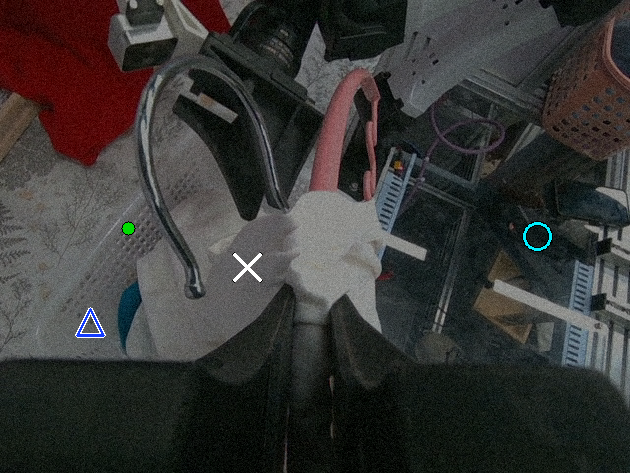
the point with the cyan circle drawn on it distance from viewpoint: 0.690 m
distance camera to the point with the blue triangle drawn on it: 0.468 m
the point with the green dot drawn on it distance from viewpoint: 0.465 m
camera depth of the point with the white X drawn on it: 0.153 m
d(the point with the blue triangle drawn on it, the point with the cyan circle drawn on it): 0.725 m
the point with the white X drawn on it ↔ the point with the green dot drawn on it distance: 0.373 m
